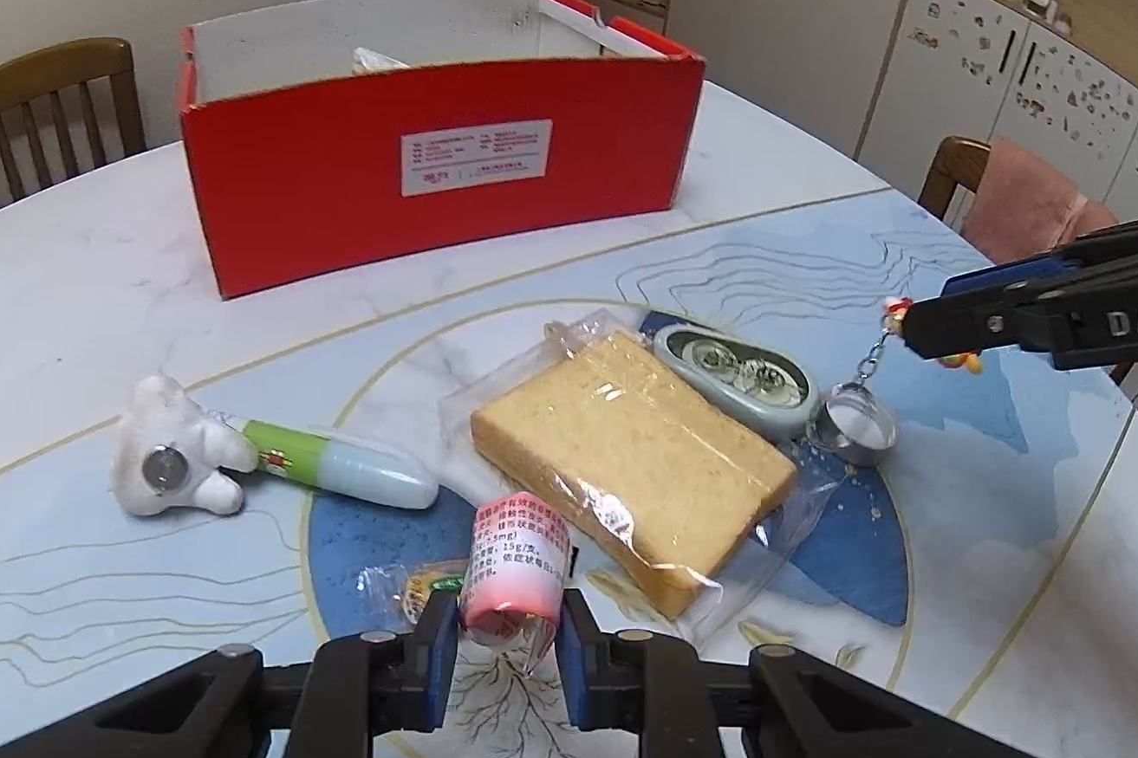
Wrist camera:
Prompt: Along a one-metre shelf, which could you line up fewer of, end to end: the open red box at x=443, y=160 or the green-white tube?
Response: the open red box

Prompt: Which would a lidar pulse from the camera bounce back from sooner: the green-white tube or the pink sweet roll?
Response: the pink sweet roll

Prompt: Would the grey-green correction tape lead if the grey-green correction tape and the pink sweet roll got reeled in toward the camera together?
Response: no

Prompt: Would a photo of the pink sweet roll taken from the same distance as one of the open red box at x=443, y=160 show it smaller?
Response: yes

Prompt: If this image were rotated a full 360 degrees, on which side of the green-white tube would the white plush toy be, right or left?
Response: left

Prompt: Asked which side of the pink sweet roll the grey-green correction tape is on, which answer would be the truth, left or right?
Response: right

